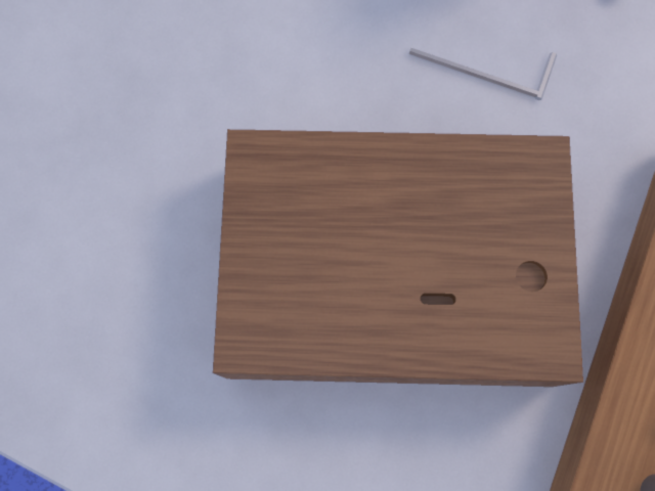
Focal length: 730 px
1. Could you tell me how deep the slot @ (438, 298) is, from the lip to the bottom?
9 millimetres
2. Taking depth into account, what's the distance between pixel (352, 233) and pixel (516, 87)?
155 millimetres
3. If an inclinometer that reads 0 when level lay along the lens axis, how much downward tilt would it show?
77°
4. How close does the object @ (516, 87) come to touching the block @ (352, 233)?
44 millimetres
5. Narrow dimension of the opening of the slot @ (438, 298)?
6 millimetres
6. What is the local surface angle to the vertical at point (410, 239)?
90°
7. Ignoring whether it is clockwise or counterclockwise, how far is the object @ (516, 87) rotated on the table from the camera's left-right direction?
21°
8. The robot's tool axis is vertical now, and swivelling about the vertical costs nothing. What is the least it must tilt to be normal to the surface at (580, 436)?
90°
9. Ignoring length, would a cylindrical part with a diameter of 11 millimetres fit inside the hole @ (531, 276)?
yes
